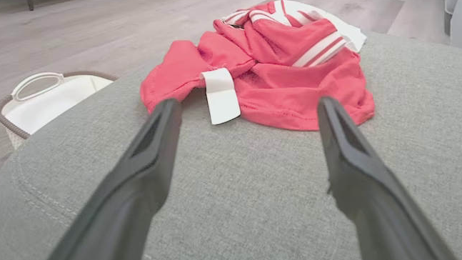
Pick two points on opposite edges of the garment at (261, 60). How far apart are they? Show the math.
True size ≈ 19.0 cm
Edge pixels: (169, 49), (363, 73)
Apparent size = sqrt((363 - 169)^2 + (73 - 49)^2) = 195 px
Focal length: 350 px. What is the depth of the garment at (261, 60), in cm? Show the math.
Depth = focal length * true size / apparent size = 350 * 19.0 / 195 = 34.1 cm
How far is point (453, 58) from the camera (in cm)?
42.5
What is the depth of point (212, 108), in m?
0.29
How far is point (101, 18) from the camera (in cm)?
162.1
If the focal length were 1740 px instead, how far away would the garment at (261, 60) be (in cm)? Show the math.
Depth = focal length * true size / apparent size = 1740 * 19.0 / 195 = 169.5 cm
